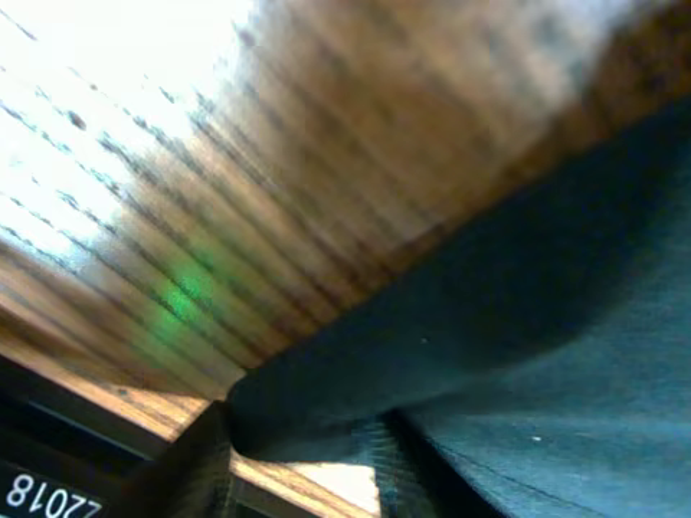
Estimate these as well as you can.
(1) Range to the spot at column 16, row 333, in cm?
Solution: Roughly 9.0 cm.
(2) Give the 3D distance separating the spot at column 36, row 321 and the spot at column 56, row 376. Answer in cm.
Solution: Roughly 2.3 cm.
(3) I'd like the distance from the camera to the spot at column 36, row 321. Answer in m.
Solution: Roughly 0.086 m.
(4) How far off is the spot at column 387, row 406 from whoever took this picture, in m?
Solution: Roughly 0.085 m.
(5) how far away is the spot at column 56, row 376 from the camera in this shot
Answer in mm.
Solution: Roughly 103 mm.
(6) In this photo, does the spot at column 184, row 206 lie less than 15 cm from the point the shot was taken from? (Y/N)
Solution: Y.
